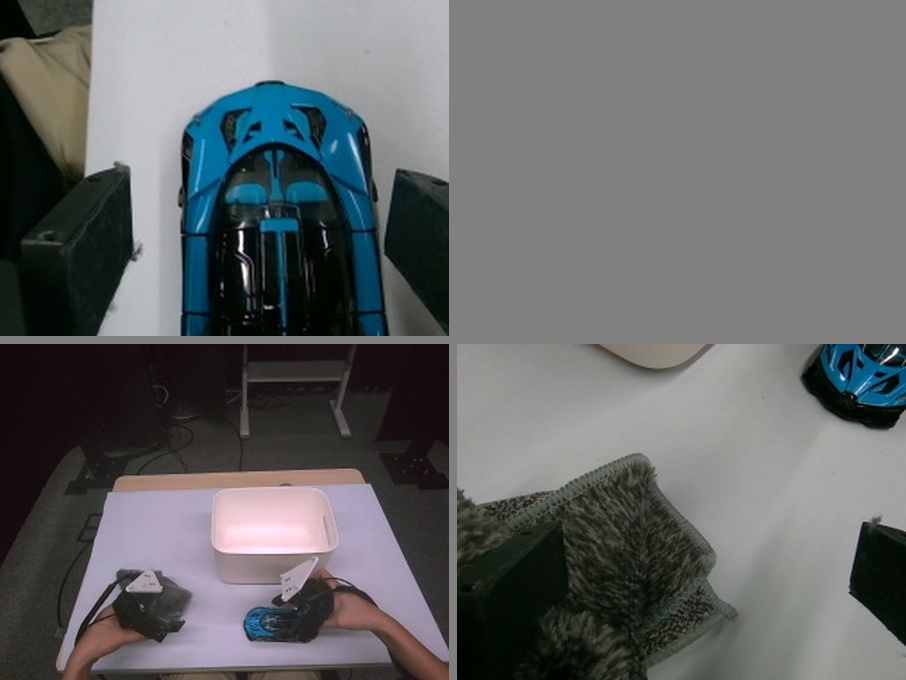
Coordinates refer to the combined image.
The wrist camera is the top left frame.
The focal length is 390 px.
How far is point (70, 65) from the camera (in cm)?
30.6
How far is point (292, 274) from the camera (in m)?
0.113
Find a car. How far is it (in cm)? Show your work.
Location: (276, 243)
Edge pixels: (181, 229), (375, 228)
Apparent size = √((375 - 181)² + (229 - 228)²) = 194 px
Actual size ≈ 6.2 cm
Distance from the camera = focal length · actual size / apparent size = 390 · 6.2 / 194 = 12.5 cm
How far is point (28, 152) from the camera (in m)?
0.268
